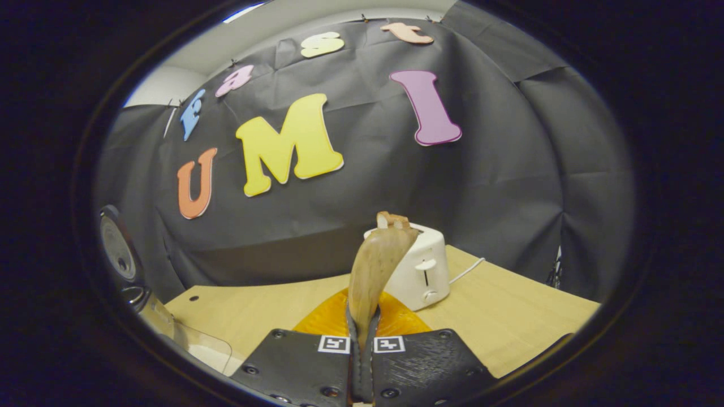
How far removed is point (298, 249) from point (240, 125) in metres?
0.58

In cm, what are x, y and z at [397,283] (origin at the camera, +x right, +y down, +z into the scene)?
(6.3, 11.9, 28.8)

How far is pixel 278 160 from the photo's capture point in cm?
50.7

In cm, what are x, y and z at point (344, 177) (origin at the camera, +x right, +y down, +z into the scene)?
(-3.9, -13.1, 49.2)

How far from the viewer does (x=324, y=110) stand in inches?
18.51

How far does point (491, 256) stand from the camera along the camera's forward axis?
0.51 metres

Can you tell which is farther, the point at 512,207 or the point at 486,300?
the point at 512,207

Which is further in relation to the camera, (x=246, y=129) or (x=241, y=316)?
(x=246, y=129)

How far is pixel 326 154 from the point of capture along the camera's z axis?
486 mm

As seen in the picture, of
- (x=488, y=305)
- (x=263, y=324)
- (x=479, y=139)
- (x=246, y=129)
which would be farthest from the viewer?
(x=246, y=129)

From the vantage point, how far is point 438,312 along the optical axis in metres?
0.29

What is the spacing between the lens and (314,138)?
483mm

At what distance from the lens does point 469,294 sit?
12.14 inches

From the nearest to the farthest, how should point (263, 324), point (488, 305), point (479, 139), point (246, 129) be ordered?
point (488, 305), point (263, 324), point (479, 139), point (246, 129)

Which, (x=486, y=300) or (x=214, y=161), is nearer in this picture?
(x=486, y=300)

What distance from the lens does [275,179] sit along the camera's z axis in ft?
1.71

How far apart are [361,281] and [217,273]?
0.82 m

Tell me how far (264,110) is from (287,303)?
2.372 ft

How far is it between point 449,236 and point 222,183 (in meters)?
0.83

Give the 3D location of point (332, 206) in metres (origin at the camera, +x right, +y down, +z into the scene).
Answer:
(-0.075, -0.043, 0.513)

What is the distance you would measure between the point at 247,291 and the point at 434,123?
0.86 m

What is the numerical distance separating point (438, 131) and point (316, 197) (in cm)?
41.2

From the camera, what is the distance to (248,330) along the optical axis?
0.991 ft
